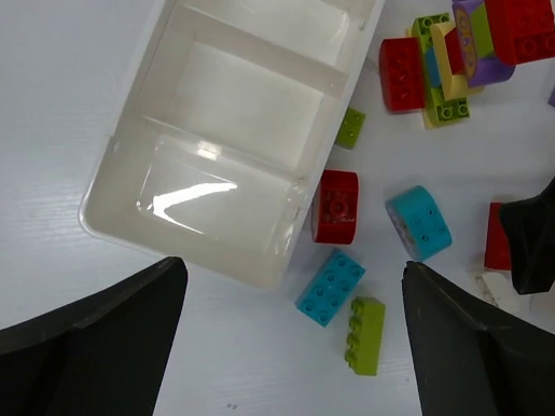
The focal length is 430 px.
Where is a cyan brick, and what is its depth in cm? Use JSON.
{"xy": [330, 286], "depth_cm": 37.3}
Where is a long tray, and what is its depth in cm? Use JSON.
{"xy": [123, 164], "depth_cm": 32.8}
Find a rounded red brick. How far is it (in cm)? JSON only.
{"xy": [336, 205], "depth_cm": 35.3}
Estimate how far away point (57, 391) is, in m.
0.076
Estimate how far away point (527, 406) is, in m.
0.062
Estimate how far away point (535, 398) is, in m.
0.060
